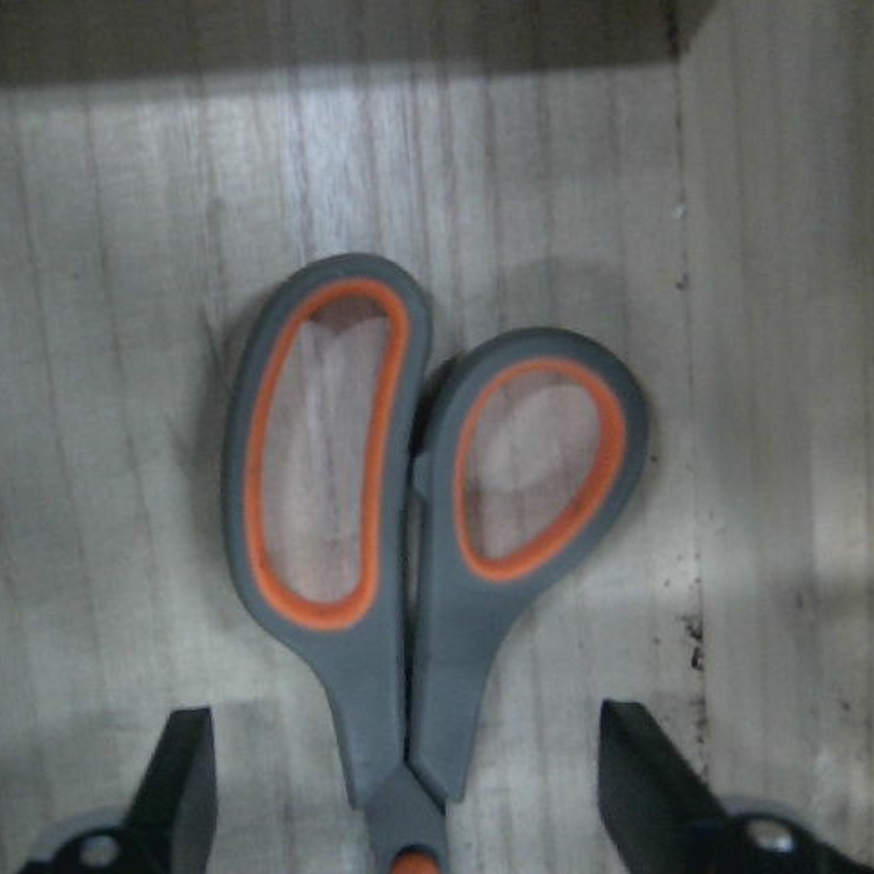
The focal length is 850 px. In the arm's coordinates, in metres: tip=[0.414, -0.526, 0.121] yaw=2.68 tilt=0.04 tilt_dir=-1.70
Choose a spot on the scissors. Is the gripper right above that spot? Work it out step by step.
Scissors: at (403, 701)
Going straight down, the gripper lands at: (402, 740)
Error right in the picture ≈ 0.000 m
Error up in the picture ≈ 0.007 m
Picture right, in the arm's axes = (cos(yaw), sin(yaw)) = (cos(2.68), sin(2.68)) = (-0.895, 0.445)
Picture up, in the arm's axes = (-sin(yaw), cos(yaw)) = (-0.445, -0.895)
Move = error right * picture right + error up * picture up = 0.000 * (-0.895, 0.445) + 0.007 * (-0.445, -0.895) = (-0.003, -0.006) m
New position = tip + move = (0.414, -0.526) + (-0.003, -0.006) = (0.411, -0.532) m
Distance to move = sqrt((-0.003)^2 + (-0.006)^2) = 0.007 m
Lined up (within 0.02 m)? 0.007 < 0.02, so yes
